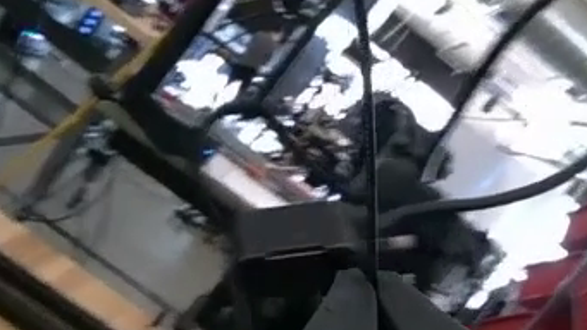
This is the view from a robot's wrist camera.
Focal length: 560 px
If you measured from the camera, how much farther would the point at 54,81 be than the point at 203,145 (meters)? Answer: 2.02
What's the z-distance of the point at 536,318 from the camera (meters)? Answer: 2.24
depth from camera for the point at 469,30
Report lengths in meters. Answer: 4.09
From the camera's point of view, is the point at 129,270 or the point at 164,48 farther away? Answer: point at 129,270
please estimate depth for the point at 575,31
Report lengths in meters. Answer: 3.56
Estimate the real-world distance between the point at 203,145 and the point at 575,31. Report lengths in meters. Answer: 3.37
